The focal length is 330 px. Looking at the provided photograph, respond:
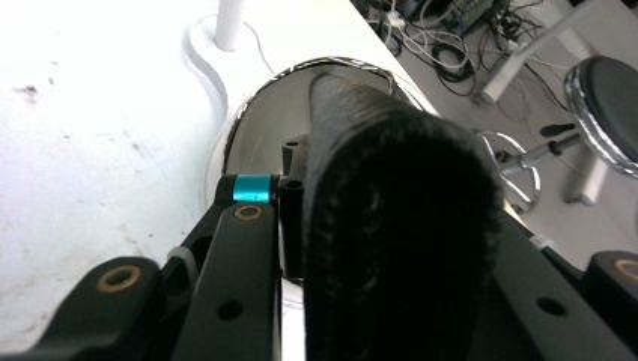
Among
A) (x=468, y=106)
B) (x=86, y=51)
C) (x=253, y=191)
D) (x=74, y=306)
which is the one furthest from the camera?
(x=468, y=106)

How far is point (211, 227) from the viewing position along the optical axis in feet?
0.273

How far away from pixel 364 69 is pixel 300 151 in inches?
3.39

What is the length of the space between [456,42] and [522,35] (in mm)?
429

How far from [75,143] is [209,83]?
103 millimetres

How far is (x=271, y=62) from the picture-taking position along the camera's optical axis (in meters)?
0.276

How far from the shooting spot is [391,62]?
367 millimetres

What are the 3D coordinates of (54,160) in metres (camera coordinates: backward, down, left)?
(-0.208, -0.013, 0.169)

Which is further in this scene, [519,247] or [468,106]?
[468,106]

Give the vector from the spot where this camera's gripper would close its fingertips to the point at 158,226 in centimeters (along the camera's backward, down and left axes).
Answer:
(-10.3, 2.4, 11.4)

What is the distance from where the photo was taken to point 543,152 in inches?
36.46

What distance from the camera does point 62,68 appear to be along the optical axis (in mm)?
229

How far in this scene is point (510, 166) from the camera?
103.9cm

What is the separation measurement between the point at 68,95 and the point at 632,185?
6.875 feet

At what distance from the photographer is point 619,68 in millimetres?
787

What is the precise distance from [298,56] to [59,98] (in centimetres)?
18.9

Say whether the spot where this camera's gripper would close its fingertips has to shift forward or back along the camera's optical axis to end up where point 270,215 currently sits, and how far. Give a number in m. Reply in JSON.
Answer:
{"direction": "back", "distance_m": 0.035}

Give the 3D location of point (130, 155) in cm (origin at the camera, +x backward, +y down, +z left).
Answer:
(-22.4, -1.7, 13.0)

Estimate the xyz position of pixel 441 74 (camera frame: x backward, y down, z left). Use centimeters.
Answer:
(-135.5, -43.9, -51.1)

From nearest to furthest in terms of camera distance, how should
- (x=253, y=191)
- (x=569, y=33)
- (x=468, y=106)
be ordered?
(x=253, y=191)
(x=468, y=106)
(x=569, y=33)

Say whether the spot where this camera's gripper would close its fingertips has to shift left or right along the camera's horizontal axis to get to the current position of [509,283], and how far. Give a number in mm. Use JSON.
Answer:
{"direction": "right", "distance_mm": 25}

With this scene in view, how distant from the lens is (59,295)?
18.5 cm

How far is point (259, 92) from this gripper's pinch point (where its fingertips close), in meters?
0.090

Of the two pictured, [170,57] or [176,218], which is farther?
[170,57]

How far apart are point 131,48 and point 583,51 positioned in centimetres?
229.7

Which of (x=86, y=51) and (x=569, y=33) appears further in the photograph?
(x=569, y=33)

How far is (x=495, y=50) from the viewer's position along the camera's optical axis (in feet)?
5.088
